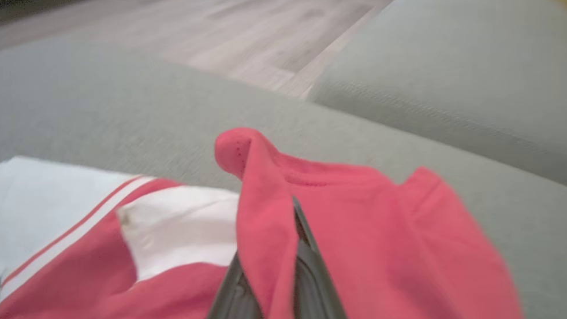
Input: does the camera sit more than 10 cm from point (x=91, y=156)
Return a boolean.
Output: true
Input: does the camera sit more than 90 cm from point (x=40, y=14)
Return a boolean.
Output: true
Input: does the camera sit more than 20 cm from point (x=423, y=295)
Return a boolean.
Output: false
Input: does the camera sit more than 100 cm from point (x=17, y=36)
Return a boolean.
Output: true
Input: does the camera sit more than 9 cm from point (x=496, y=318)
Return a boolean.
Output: true
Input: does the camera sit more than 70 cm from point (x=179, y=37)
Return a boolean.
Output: true
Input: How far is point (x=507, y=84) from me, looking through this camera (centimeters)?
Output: roughly 44 cm
